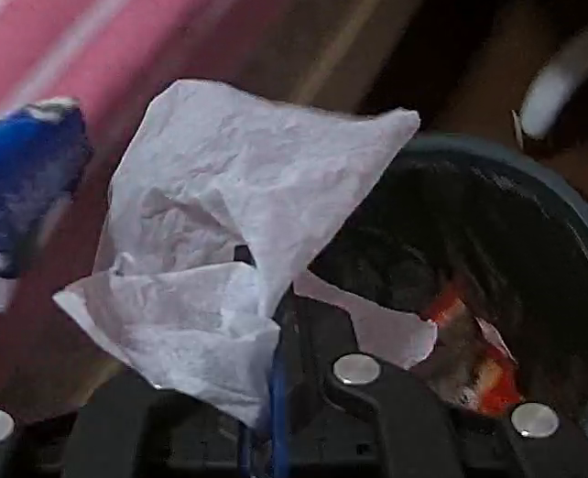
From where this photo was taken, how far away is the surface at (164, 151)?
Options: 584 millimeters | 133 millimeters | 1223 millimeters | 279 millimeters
133 millimeters
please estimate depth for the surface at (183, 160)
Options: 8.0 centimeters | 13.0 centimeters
13.0 centimeters
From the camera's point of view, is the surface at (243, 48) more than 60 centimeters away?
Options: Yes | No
No
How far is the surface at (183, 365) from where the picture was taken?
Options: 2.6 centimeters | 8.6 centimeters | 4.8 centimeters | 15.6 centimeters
8.6 centimeters
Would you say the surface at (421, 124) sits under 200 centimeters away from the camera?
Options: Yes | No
Yes
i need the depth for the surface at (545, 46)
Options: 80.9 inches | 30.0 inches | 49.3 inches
30.0 inches
